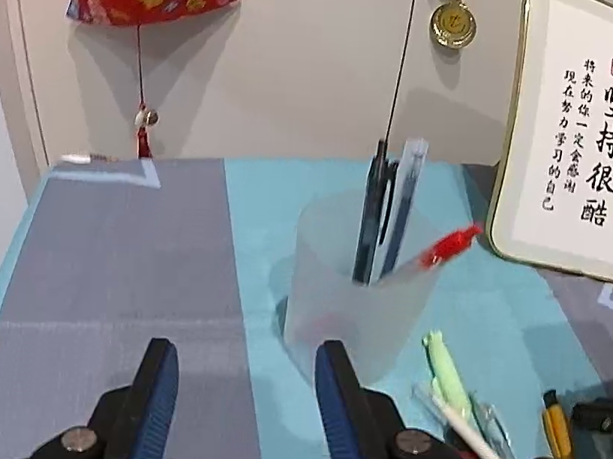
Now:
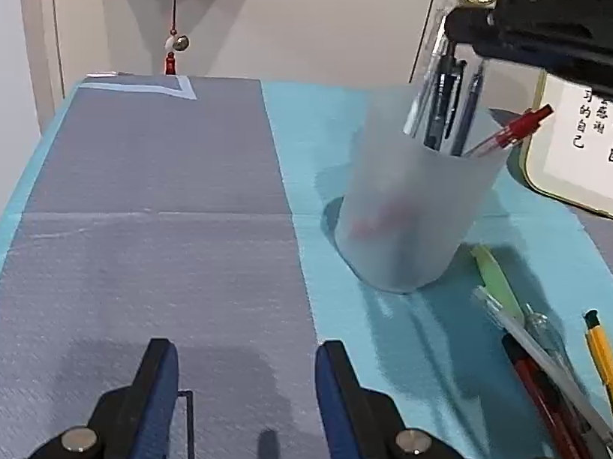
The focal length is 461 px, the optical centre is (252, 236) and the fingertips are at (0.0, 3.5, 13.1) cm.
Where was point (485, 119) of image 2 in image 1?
[424, 225]
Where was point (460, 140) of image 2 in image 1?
[392, 251]
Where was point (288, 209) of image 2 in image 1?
[240, 310]
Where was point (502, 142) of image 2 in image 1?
[427, 262]
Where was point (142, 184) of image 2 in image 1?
[104, 288]
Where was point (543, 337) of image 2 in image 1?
[488, 427]
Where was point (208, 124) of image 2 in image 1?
[170, 215]
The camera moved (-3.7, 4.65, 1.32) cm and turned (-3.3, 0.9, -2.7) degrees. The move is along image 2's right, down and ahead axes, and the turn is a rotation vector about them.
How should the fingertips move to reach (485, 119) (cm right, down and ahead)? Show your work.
In image 1: (424, 225)
Lens distortion: too large to triangulate
Depth by eye ≈ 21.5 cm
Right of the camera ≈ 12.3 cm
Down from the camera ≈ -6.2 cm
Offset = (right, down, depth) − fingertips = (12.3, -6.2, 21.5) − (0.0, 3.5, 13.1) = (12.3, -9.7, 8.4) cm
Between the fingers? no
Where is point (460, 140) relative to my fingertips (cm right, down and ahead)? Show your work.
In image 1: (392, 251)
Lens distortion: too large to triangulate
Depth by eye ≈ 22.5 cm
Right of the camera ≈ 11.1 cm
Down from the camera ≈ -5.1 cm
Offset = (right, down, depth) − fingertips = (11.1, -5.1, 22.5) − (0.0, 3.5, 13.1) = (11.1, -8.6, 9.4) cm
Between the fingers? no
